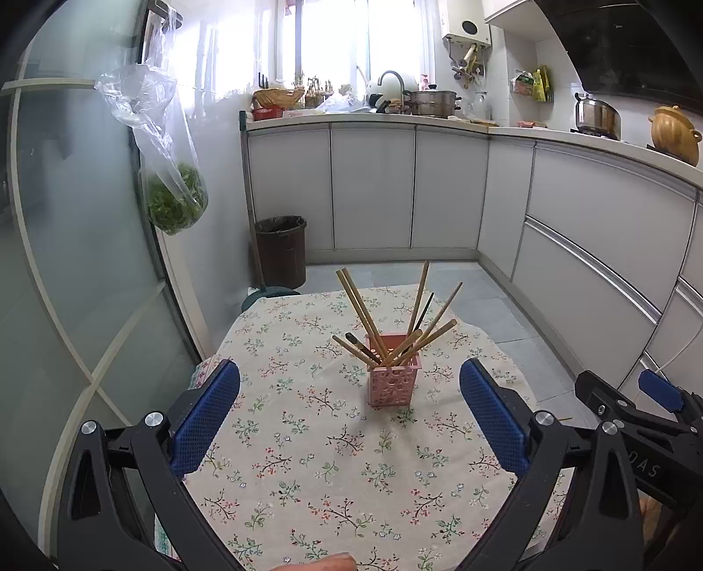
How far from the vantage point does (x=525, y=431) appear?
6.1 centimetres

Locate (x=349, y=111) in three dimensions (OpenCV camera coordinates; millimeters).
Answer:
(-10, -842, 1100)

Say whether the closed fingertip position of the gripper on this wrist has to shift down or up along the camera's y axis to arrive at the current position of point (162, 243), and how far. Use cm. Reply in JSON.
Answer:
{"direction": "up", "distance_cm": 11.4}

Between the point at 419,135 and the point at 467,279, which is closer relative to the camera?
the point at 419,135

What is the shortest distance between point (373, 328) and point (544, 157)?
954mm

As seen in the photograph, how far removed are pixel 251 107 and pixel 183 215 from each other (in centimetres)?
117.5

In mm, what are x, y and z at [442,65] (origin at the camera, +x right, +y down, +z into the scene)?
(619, -1511, 1299)

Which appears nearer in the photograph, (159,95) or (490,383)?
(490,383)

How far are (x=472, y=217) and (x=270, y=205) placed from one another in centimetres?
106.5

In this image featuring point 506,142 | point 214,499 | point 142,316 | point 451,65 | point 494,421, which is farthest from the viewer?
point 451,65

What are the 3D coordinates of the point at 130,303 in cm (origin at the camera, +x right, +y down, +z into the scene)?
(-35.2, 2.5, 32.7)

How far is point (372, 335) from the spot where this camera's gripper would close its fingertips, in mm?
286

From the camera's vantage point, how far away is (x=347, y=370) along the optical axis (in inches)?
19.01

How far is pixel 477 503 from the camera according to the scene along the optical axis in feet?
0.81

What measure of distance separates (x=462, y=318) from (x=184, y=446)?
110.0cm

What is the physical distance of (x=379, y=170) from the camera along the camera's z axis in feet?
3.96

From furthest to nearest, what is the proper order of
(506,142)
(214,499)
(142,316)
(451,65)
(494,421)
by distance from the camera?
(451,65) > (506,142) > (142,316) > (214,499) > (494,421)

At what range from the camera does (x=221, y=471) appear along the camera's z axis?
293 millimetres

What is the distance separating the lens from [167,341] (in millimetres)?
435

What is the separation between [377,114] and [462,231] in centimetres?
76.1

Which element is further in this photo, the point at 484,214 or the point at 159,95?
the point at 484,214

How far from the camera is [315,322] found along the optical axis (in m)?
0.60

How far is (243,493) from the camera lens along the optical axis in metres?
0.27

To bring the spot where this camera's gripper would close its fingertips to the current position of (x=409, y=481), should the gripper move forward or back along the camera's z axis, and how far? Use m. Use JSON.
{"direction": "forward", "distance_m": 0.163}

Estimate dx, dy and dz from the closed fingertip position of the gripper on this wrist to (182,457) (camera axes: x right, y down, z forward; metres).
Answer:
(-0.051, 0.017, -0.072)

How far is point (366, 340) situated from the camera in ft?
1.64

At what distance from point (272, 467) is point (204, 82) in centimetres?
105.1
